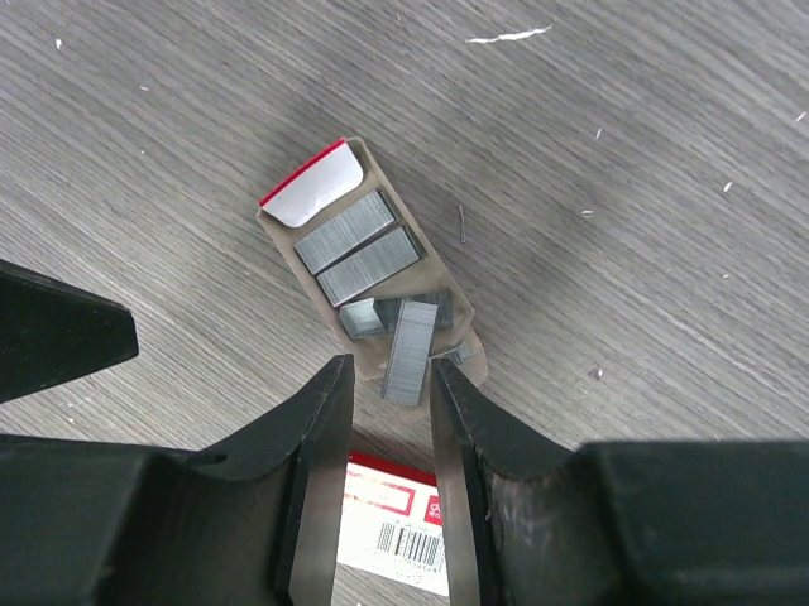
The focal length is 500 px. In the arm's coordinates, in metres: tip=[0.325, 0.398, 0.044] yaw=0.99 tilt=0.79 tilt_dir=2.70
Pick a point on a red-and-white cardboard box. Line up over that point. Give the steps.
Red-and-white cardboard box: pixel (392, 537)
Where the gripper would land: (397, 358)
Offset right in the image ≈ -0.002 m
Offset up in the image ≈ -0.063 m
Image right, in the arm's axes = (cos(yaw), sin(yaw)) = (cos(0.99), sin(0.99)) = (0.549, 0.836)
Image up, in the arm's axes = (-sin(yaw), cos(yaw)) = (-0.836, 0.549)
Move = offset right × image right + offset up × image up = -0.002 × (0.549, 0.836) + (-0.063) × (-0.836, 0.549) = (0.052, -0.036) m
New position = tip + move = (0.325, 0.398) + (0.052, -0.036) = (0.377, 0.362) m
Distance to move = √(0.052² + (-0.036)²) = 0.063 m
Lined up before the move (within 0.02 m)? 0.063 ≥ 0.02, so no
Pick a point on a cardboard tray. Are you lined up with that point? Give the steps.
Cardboard tray: pixel (425, 277)
Where the gripper would land: (397, 358)
Offset right in the image ≈ 0.009 m
Offset up in the image ≈ 0.026 m
Image right, in the arm's axes = (cos(yaw), sin(yaw)) = (cos(0.99), sin(0.99)) = (0.549, 0.836)
Image up, in the arm's axes = (-sin(yaw), cos(yaw)) = (-0.836, 0.549)
Move = offset right × image right + offset up × image up = 0.009 × (0.549, 0.836) + 0.026 × (-0.836, 0.549) = (-0.017, 0.022) m
New position = tip + move = (0.325, 0.398) + (-0.017, 0.022) = (0.308, 0.420) m
Distance to move = √((-0.017)² + 0.022²) = 0.028 m
Lined up (within 0.02 m)? 0.028 ≥ 0.02, so no
